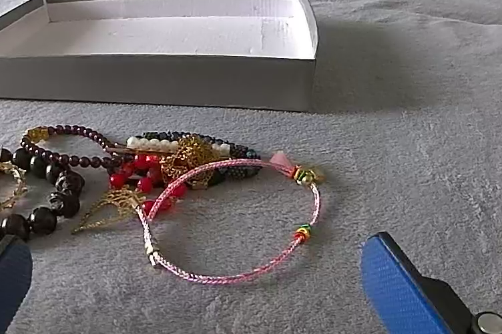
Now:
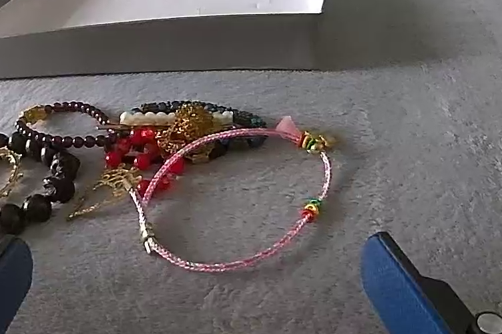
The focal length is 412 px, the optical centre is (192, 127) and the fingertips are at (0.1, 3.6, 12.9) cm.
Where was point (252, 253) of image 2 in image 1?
[250, 269]
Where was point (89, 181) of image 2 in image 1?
[94, 199]
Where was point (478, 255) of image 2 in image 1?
[454, 275]
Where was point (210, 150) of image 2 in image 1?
[209, 177]
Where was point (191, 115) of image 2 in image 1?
[193, 144]
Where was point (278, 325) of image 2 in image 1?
[276, 332]
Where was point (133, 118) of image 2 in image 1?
[139, 143]
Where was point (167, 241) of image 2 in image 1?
[171, 255]
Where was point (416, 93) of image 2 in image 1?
[397, 136]
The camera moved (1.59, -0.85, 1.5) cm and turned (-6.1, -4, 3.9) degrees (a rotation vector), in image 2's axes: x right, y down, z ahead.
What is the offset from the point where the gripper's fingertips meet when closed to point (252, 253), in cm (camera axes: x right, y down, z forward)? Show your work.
Match in image 1: (250, 269)
Lens distortion: small
With the camera's turn undone = (250, 269) rotated by (6.1, 4, -3.9) degrees = (285, 218)
Disparity in y = 218 - 253 = -35 px
Pixels from centre = 218 - 127 = 91 px
Depth = (focal length * move down - pixels from centre * move ahead) / disparity = (412 * (-0.85) - 91 * 1.5) / (-35) = (-350.2 - 136.5) / (-35) = -486.7 / (-35) = 13.9 cm
Right of the camera ≈ 2.1 cm
Down from the camera ≈ 4.4 cm
Offset = (right, down, depth) - fingertips = (2.1, 4.4, 13.9) - (0.1, 3.6, 12.9) = (2.0, 0.8, 1.0) cm
If I closed now, would that point be between the fingertips? maybe
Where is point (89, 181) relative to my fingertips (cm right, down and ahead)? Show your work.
Match in image 1: (94, 199)
Lens distortion: small
With the camera's turn undone = (94, 199) rotated by (6.1, 4, -3.9) degrees = (129, 159)
Disparity in x = 129 - 89 = 40 px
Pixels from centre = 129 - 192 = -63 px
Depth = (focal length * move right - pixels from centre * move ahead) / disparity = (412 * 1.59 - (-63) * 1.5) / 40 = (655.08 - (-94.5)) / 40 = 749.58 / 40 = 18.7 cm
Right of the camera = (x - centre x) * depth / focal length = (89 - 192) * 18.7 / 412 = -4.7 cm
Down from the camera = (y - centre y) * depth / focal length = (181 - 127) * 18.7 / 412 = 2.5 cm
Offset = (right, down, depth) - fingertips = (-4.7, 2.5, 18.7) - (0.1, 3.6, 12.9) = (-4.8, -1.1, 5.8) cm
If I closed now, would that point be between the fingertips? no
